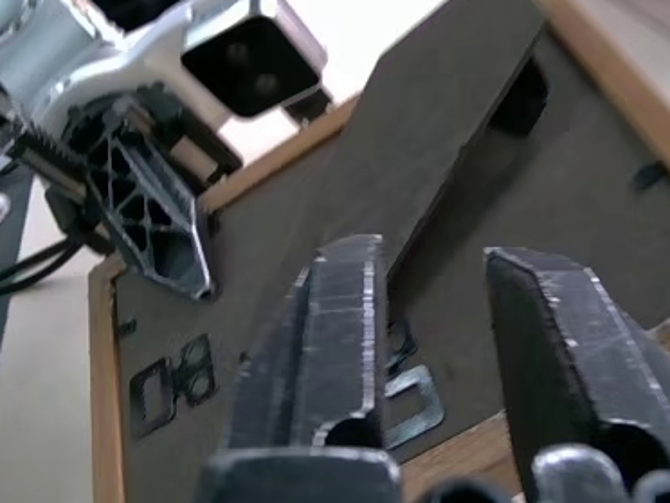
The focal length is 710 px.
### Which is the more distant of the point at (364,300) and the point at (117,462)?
The point at (117,462).

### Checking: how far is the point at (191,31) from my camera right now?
24.8cm.

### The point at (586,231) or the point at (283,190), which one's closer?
The point at (586,231).

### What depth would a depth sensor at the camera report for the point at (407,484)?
15.9cm.

